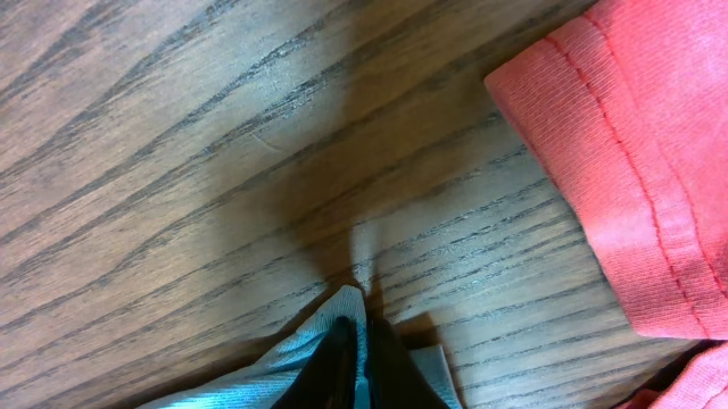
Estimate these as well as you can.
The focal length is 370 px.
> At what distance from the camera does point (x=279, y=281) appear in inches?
3.6 in.
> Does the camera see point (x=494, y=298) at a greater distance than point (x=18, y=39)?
Yes
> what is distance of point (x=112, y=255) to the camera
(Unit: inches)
The camera is 3.5 in from point (x=112, y=255).
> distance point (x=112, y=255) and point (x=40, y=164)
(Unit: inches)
The distance is about 1.0 in.
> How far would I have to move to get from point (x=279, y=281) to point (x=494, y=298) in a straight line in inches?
About 2.1 in.
